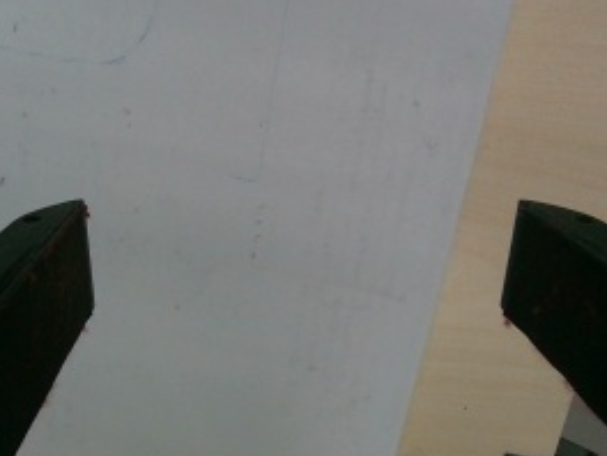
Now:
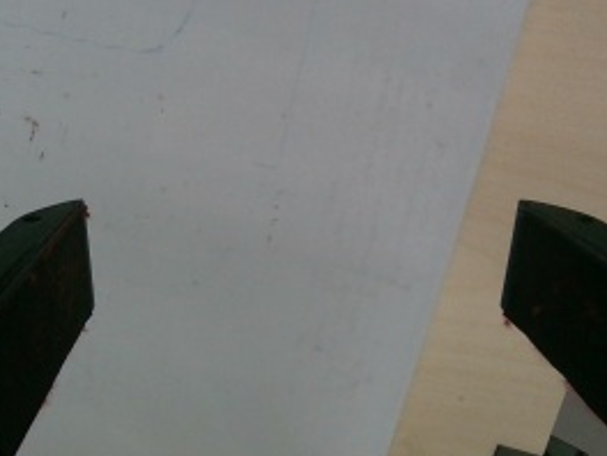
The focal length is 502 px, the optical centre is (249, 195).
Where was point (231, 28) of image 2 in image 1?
[198, 33]
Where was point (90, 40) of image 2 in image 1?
[46, 53]
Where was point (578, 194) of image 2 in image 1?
[577, 189]
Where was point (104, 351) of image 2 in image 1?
[85, 384]
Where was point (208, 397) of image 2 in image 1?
[198, 425]
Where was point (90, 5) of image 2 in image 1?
[43, 15]
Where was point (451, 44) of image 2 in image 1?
[436, 38]
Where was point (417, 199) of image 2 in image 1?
[408, 204]
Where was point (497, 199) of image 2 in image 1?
[493, 199]
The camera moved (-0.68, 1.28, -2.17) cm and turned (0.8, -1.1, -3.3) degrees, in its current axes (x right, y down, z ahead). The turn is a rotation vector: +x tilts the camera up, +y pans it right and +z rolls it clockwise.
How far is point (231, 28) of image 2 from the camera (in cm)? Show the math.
In image 1: (198, 33)
Lens distortion: small
Corrected for the turn = (198, 33) rotated by (-0.8, 1.1, 3.3) degrees = (217, 39)
Parallax in x = 217 - 231 = -14 px
Pixels from centre = 217 - 249 = -32 px
Depth = (focal length * move right - pixels from centre * move ahead) / parallax = (502 * (-0.68) - (-32) * (-2.17)) / (-14) = (-341.36 - 69.44) / (-14) = -410.8 / (-14) = 29.3 cm
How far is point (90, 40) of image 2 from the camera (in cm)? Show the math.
In image 1: (46, 53)
Lens distortion: small
Corrected for the turn = (46, 53) rotated by (-0.8, 1.1, 3.3) degrees = (66, 51)
Parallax in x = 66 - 90 = -24 px
Pixels from centre = 66 - 249 = -183 px
Depth = (focal length * move right - pixels from centre * move ahead) / parallax = (502 * (-0.68) - (-183) * (-2.17)) / (-24) = (-341.36 - 397.11) / (-24) = -738.47 / (-24) = 30.8 cm
